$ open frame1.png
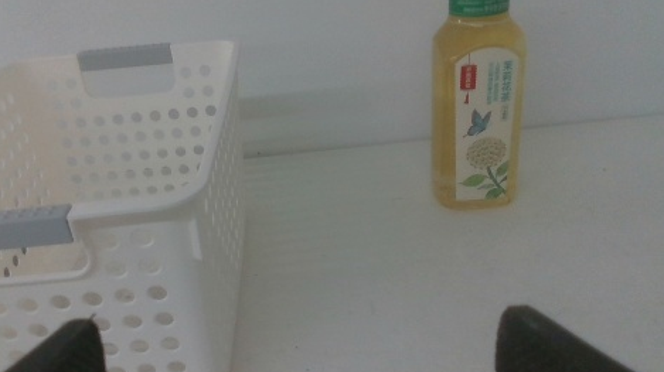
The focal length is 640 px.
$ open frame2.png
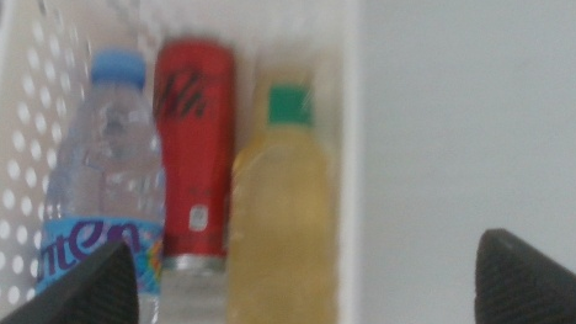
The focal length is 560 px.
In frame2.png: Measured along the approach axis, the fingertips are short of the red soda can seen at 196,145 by 211 millimetres.
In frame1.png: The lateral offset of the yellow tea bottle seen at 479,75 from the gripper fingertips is 134 millimetres right.
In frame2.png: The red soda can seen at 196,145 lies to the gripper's left.
